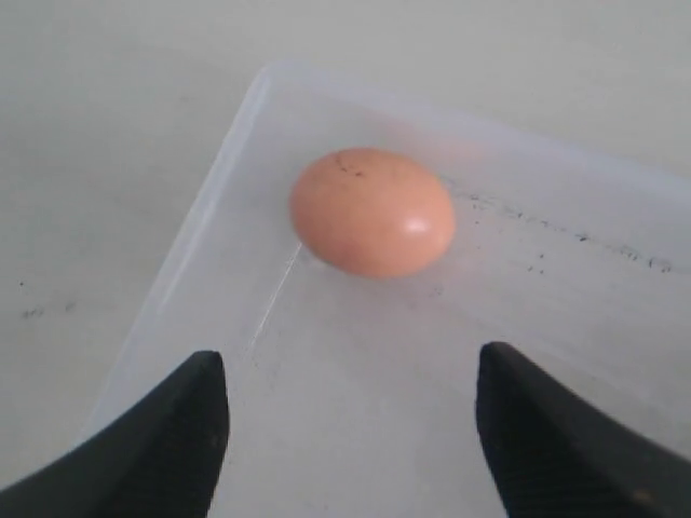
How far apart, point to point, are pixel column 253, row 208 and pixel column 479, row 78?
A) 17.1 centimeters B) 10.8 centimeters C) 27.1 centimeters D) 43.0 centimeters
B) 10.8 centimeters
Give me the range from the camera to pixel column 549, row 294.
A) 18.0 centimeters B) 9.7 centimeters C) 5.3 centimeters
A) 18.0 centimeters
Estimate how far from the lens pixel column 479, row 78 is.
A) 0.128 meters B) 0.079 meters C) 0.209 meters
C) 0.209 meters
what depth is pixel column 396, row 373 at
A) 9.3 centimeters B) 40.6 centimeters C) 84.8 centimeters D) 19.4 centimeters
D) 19.4 centimeters
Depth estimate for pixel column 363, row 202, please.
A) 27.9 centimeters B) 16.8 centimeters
B) 16.8 centimeters
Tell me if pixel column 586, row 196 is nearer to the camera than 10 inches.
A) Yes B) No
A) Yes
